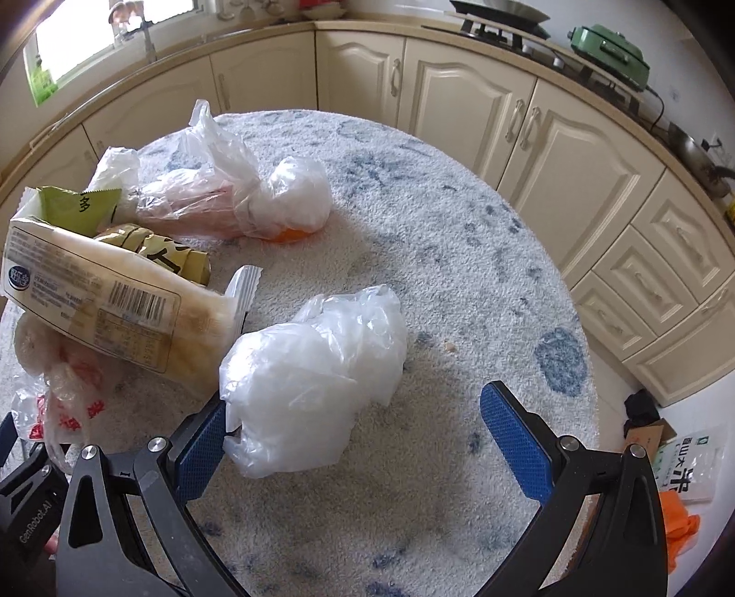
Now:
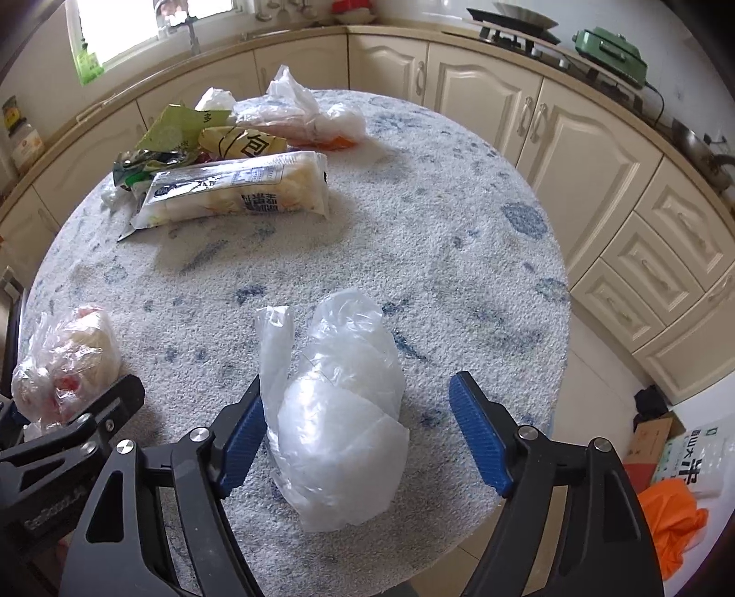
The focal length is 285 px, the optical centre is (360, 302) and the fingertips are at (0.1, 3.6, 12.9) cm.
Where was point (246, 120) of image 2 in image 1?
[148, 208]
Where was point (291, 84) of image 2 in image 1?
[207, 137]
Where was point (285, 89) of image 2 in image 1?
[198, 146]
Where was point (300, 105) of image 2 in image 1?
[224, 173]
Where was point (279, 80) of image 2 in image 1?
[193, 128]
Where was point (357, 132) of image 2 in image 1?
[317, 214]
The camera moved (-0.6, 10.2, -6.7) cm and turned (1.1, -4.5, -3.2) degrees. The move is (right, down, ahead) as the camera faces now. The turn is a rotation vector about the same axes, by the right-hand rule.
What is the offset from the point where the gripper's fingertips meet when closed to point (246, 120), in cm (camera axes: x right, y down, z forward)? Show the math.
Same point in image 1: (148, 208)
Lens distortion: too large to triangulate
Depth by eye ≈ 19.5 cm
Right of the camera ≈ -9.9 cm
Down from the camera ≈ -15.8 cm
From the fingertips = (right, down, depth) - fingertips = (-9.9, -15.8, 19.5) - (0.1, 3.6, 12.9) = (-10.0, -19.4, 6.6) cm
Would the fingertips close on that exact spot? no
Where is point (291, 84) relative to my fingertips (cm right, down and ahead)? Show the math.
Same point in image 1: (207, 137)
Lens distortion: too large to triangulate
Depth by eye ≈ 19.1 cm
Right of the camera ≈ -6.2 cm
Down from the camera ≈ -19.2 cm
From the fingertips = (right, down, depth) - fingertips = (-6.2, -19.2, 19.1) - (0.1, 3.6, 12.9) = (-6.3, -22.8, 6.2) cm
Would the fingertips close on that exact spot? no
